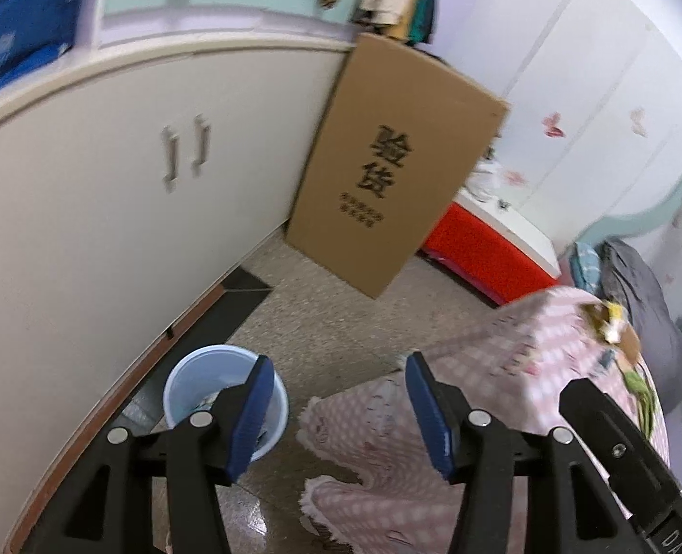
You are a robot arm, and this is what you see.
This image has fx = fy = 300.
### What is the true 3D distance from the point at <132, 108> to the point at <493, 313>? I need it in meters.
I get 0.594m.

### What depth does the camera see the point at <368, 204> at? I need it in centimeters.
The camera is 91.0cm from the point at <368, 204>.

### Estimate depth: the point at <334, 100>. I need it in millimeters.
Close to 737mm.

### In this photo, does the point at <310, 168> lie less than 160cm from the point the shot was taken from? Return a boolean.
True

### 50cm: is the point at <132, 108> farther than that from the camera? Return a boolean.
False

